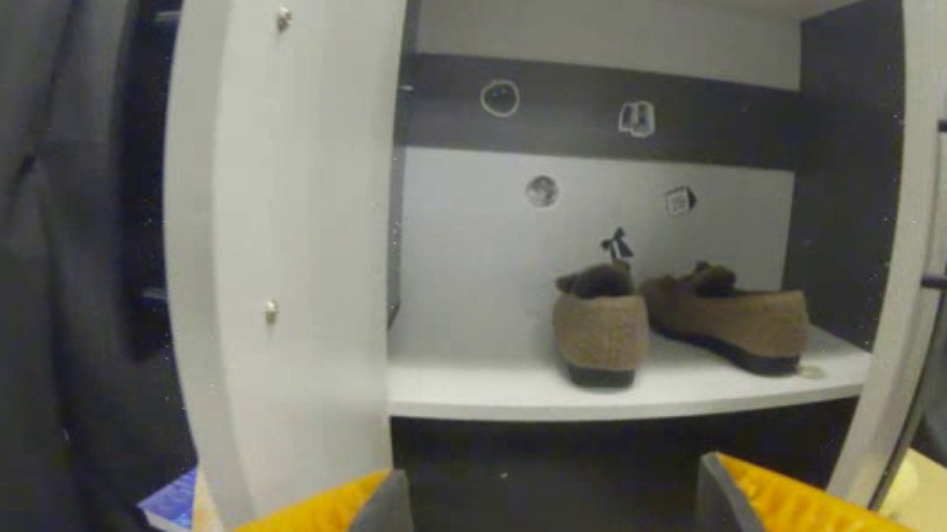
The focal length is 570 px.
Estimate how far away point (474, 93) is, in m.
0.663
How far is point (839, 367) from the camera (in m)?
0.501
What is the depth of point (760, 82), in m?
0.706
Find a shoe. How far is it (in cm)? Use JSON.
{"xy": [602, 310], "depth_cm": 46.2}
